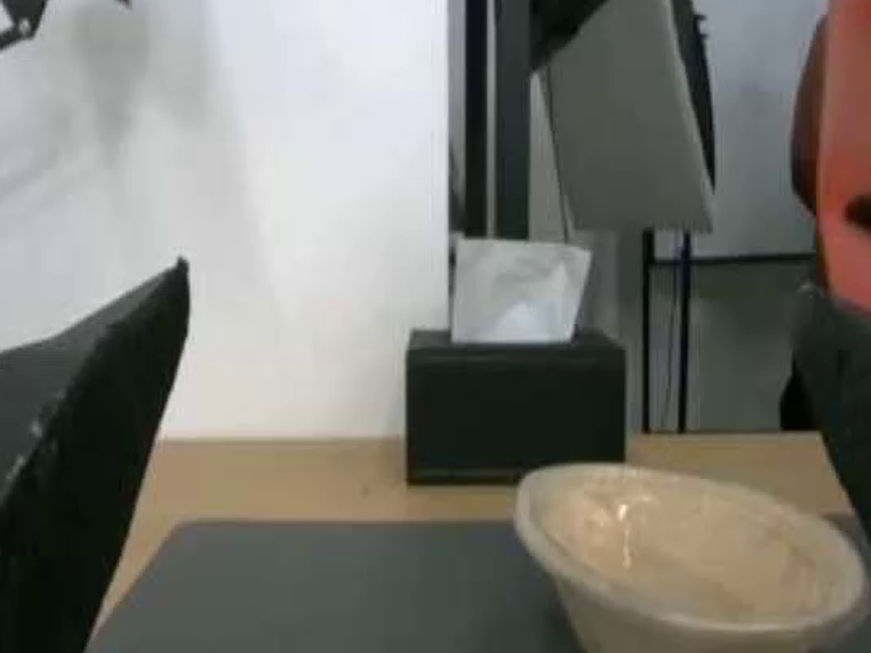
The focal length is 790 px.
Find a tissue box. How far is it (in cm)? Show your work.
Pixel: (495, 410)
Endpoints: (407, 407), (625, 407)
Apparent size = 625 - 407 = 218 px
Physical size ≈ 19.2 cm
Depth = focal length * physical size / apparent size = 790 * 19.2 / 218 = 69.6 cm
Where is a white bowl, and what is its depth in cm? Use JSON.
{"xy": [695, 579], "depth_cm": 43.9}
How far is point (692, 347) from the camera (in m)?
2.67
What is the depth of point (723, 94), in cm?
256.8
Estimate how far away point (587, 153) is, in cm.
193.9
